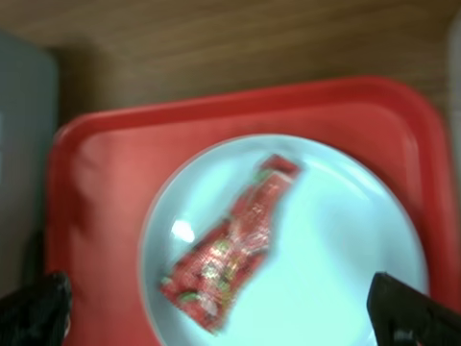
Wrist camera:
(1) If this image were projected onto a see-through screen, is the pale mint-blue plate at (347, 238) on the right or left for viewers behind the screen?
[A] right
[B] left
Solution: [B] left
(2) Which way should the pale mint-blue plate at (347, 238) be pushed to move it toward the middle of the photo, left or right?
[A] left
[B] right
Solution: [A] left
